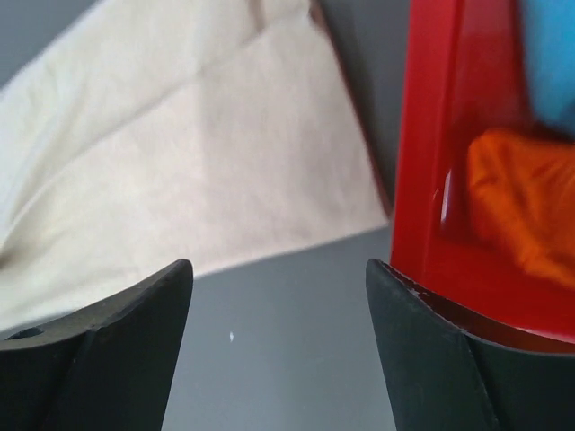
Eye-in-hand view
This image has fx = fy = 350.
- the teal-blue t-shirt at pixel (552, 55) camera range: 14.6 centimeters
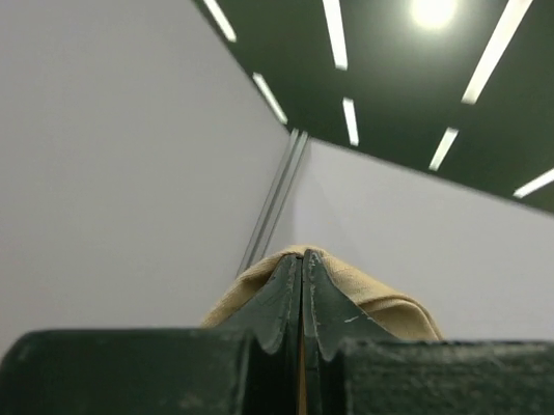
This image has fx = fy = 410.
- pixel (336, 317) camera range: 8.6 centimeters
